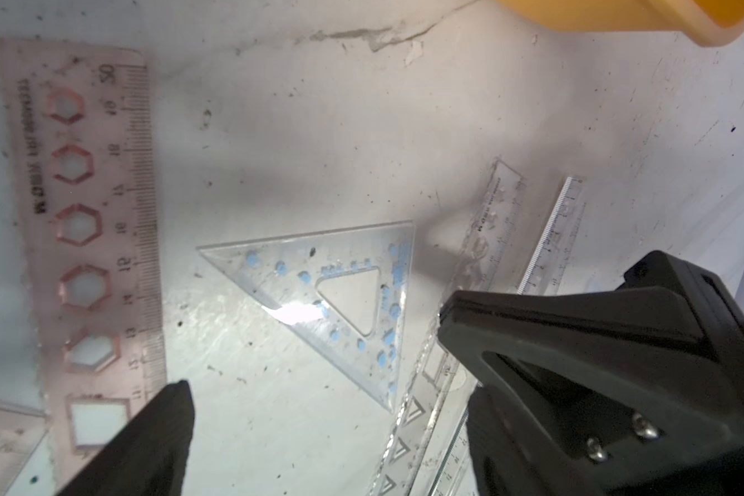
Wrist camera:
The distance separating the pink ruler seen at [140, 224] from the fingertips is 7.0 cm.
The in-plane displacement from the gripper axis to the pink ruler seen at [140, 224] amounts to 5.5 cm left and 3.4 cm up.
